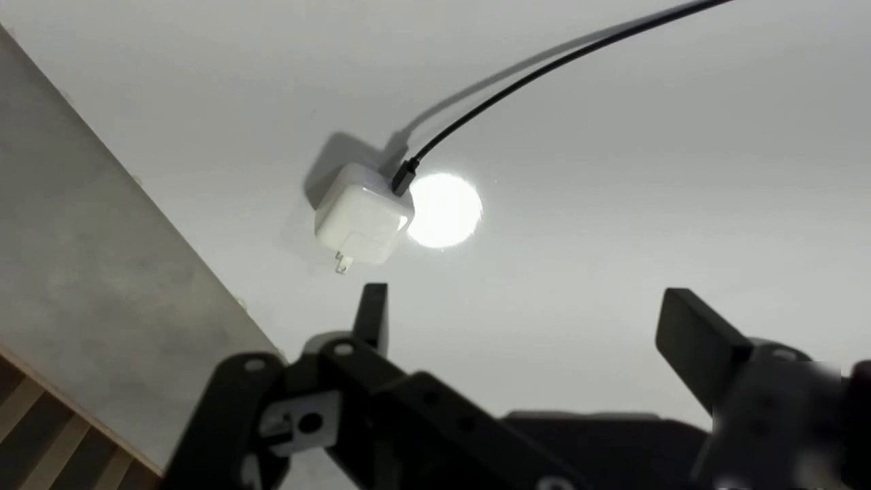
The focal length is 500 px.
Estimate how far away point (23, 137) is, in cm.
26.0
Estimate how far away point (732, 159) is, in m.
0.315
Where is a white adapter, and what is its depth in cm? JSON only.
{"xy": [364, 216], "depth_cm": 27.2}
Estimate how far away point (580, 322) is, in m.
0.383
